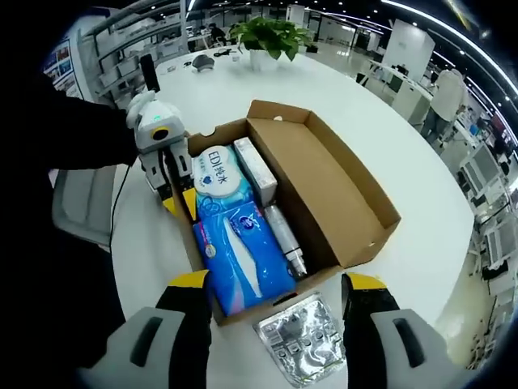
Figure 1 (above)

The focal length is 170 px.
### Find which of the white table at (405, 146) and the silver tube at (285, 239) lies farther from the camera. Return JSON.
{"result": "white table"}

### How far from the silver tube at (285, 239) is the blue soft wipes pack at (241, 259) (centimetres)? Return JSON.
{"result_cm": 7.5}

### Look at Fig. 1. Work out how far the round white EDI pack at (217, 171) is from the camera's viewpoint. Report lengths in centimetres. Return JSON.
{"result_cm": 25.9}

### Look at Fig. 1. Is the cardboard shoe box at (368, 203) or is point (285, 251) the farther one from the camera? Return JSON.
{"result": "cardboard shoe box at (368, 203)"}

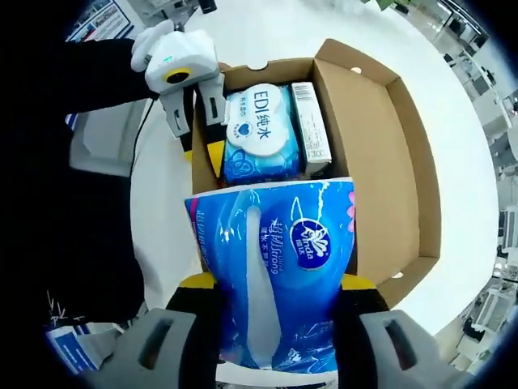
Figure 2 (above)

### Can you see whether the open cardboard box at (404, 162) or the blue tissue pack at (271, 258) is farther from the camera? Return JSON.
{"result": "open cardboard box"}

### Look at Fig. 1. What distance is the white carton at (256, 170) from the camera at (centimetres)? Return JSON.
{"result_cm": 26.1}

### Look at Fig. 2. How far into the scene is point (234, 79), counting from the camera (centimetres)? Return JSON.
{"result_cm": 18.7}

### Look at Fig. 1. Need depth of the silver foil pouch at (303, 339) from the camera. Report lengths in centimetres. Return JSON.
{"result_cm": 19.3}

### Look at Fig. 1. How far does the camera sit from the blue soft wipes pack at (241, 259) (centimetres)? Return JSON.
{"result_cm": 20.1}

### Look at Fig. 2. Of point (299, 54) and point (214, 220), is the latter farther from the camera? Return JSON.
{"result": false}

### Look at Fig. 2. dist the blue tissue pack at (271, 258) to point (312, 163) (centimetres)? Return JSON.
{"result_cm": 13.7}

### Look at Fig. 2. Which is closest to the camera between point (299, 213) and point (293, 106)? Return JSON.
{"result": "point (299, 213)"}

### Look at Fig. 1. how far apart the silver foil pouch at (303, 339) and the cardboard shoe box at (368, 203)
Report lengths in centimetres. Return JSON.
{"result_cm": 25.9}

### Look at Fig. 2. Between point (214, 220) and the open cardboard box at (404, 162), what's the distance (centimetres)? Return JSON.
{"result_cm": 24.7}

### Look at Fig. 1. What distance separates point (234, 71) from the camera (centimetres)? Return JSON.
{"result_cm": 66.4}

